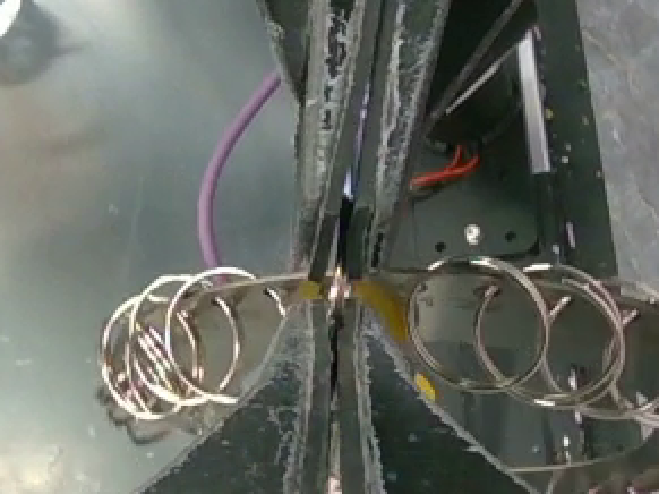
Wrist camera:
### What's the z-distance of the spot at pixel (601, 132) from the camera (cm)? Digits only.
56.2

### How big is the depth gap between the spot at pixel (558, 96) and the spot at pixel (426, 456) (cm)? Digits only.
49.3

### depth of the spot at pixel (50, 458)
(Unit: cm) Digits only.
59.4

